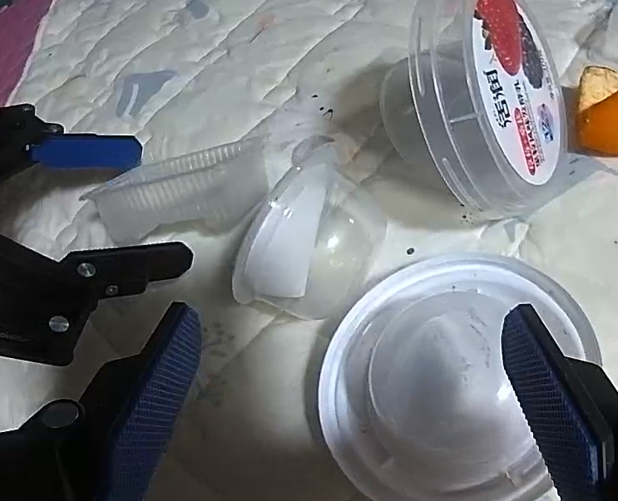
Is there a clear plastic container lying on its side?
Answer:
Yes, a clear plastic container is lying on its side.
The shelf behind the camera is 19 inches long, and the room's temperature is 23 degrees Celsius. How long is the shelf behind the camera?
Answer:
19 inches
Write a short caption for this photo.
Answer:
Gripper above empty plastic containers on quilted fabric
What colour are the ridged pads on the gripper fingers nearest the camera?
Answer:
Dark blue
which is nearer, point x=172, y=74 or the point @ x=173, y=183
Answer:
the point @ x=173, y=183
